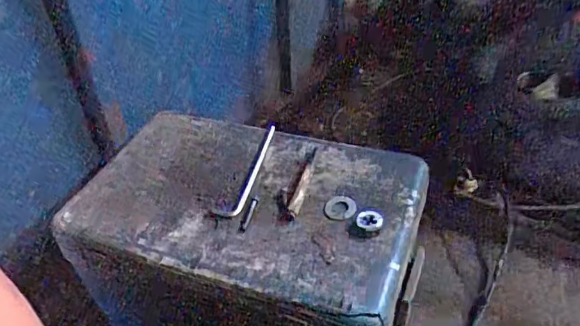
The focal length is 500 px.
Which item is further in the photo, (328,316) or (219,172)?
(219,172)

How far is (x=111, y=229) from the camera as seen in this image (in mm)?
689

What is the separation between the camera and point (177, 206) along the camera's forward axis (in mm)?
733

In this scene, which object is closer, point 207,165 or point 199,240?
point 199,240

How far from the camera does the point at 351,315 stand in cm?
56.4

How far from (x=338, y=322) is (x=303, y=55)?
1.008ft

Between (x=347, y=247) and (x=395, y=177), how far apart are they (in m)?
0.138

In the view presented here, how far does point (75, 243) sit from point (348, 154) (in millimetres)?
415

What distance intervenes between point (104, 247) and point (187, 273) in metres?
0.128

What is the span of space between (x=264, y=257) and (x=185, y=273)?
104mm

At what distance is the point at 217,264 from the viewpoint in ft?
2.057

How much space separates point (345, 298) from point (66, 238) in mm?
405

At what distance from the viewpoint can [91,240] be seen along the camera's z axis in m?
0.681

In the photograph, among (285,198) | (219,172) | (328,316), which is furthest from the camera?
(219,172)

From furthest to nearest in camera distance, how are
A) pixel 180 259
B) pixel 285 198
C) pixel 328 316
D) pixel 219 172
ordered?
1. pixel 219 172
2. pixel 285 198
3. pixel 180 259
4. pixel 328 316

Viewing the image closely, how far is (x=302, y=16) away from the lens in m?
0.397

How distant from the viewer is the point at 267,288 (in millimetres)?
601

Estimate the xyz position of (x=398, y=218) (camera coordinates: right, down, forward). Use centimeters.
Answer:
(14.5, 7.4, 66.2)

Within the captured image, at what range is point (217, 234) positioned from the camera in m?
0.674

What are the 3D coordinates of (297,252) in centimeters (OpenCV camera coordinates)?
(1.0, 11.6, 64.5)

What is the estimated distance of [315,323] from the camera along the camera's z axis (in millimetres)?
594

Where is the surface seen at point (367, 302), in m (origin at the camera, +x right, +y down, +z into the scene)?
(0.089, 0.159, 0.568)

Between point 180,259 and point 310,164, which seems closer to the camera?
point 180,259
